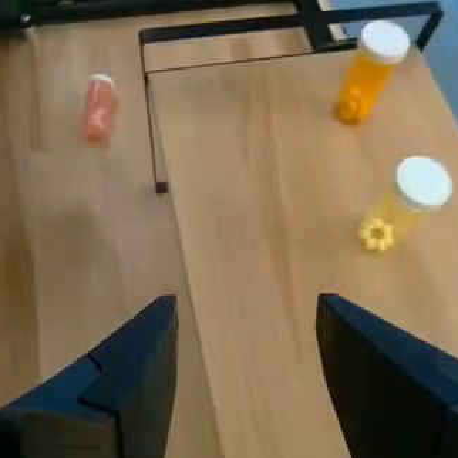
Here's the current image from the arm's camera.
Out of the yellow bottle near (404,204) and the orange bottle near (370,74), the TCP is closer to the yellow bottle.
